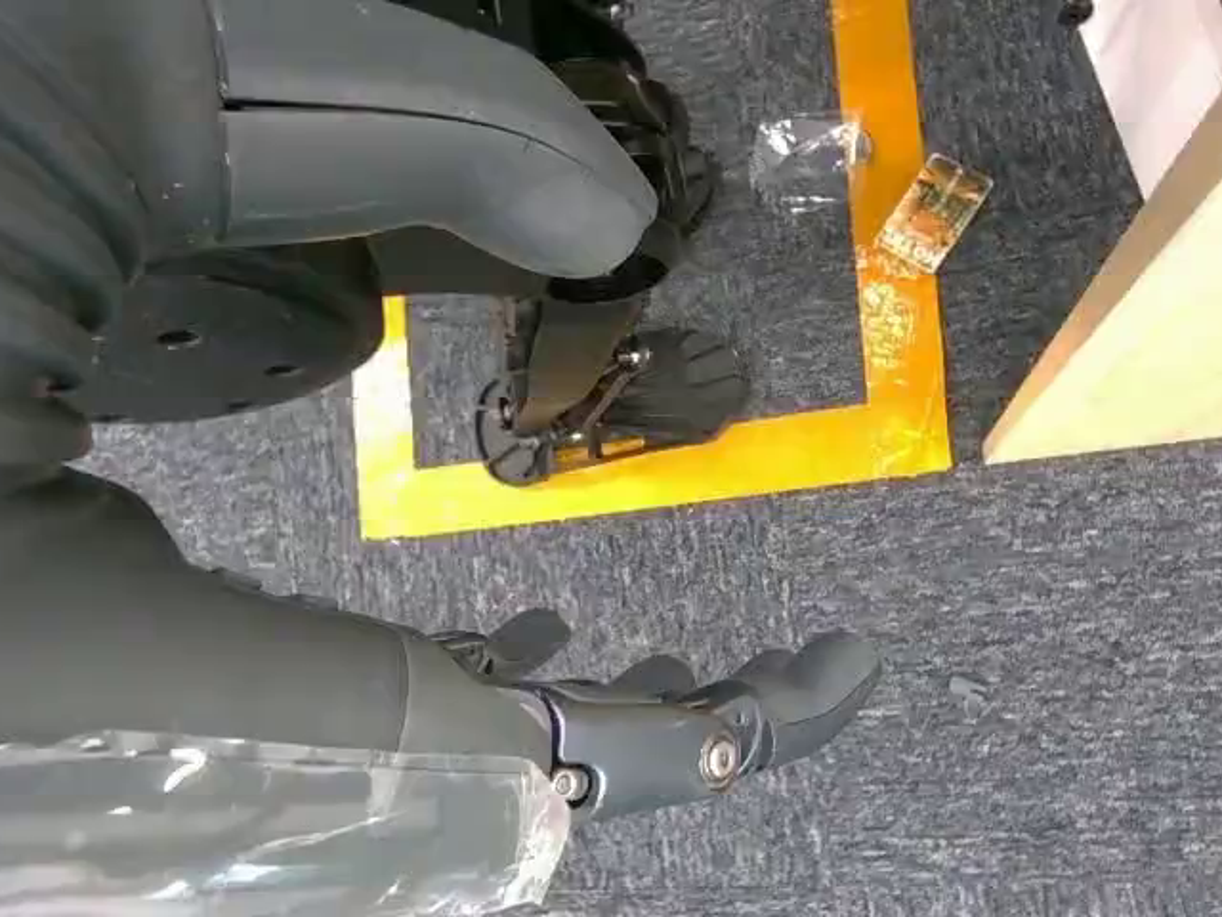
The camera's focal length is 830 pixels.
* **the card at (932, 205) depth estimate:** 26 inches
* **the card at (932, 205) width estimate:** 2 inches
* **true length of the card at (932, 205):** 3 inches
